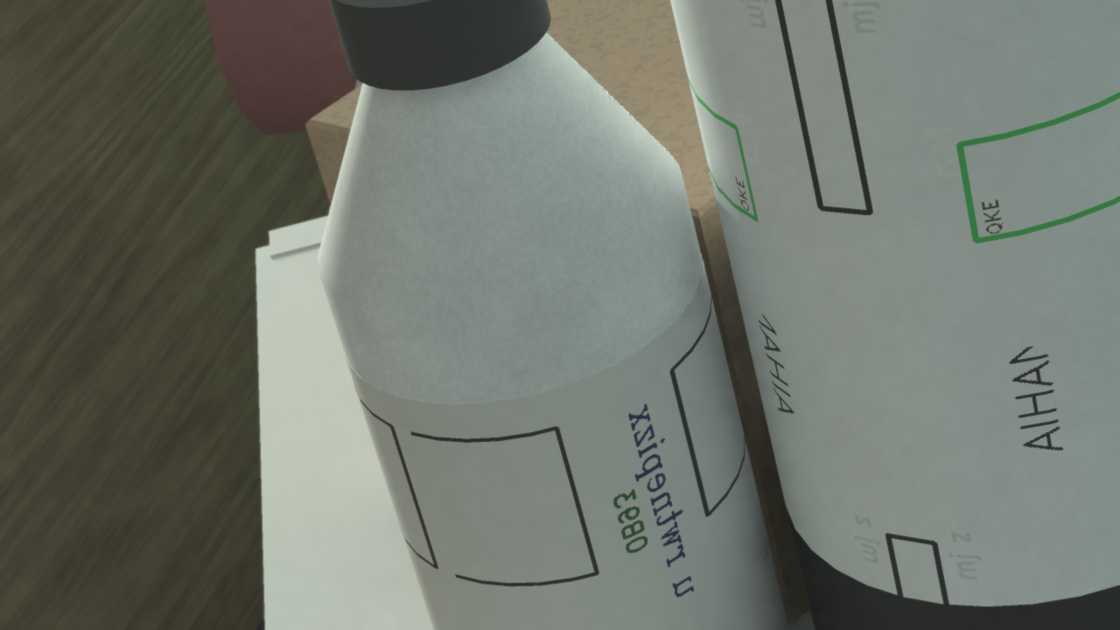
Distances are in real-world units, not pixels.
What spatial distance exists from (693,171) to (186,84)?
88.3 centimetres

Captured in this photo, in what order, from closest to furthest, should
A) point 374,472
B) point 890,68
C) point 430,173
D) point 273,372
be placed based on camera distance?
point 890,68
point 430,173
point 374,472
point 273,372

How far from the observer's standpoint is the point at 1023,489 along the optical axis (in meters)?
0.372

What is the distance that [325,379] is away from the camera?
56.2 cm

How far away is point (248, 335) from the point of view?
133.1 cm

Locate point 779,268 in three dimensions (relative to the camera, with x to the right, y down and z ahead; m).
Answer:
(0.031, -0.007, 0.371)

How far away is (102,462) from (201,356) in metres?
0.104

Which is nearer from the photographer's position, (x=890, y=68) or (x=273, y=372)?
(x=890, y=68)

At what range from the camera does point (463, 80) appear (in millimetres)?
367

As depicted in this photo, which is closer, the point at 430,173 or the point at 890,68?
the point at 890,68

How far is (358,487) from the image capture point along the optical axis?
0.523 m

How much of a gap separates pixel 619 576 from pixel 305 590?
0.118m

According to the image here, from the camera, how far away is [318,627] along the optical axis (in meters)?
0.487

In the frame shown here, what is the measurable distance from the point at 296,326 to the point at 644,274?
8.56 inches

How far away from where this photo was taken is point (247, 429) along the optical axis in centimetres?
132.7

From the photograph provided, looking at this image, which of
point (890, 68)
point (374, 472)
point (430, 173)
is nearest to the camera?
point (890, 68)

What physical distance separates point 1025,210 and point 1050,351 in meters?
0.023

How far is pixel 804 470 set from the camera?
1.294 feet

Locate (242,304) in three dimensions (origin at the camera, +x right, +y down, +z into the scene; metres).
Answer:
(-0.159, -0.005, 1.326)

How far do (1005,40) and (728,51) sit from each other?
39mm

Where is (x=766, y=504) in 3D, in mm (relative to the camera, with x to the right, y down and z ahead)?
(34, 32, 442)

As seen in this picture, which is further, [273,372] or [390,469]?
[273,372]

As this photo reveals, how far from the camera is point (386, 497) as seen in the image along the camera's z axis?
51.8 cm
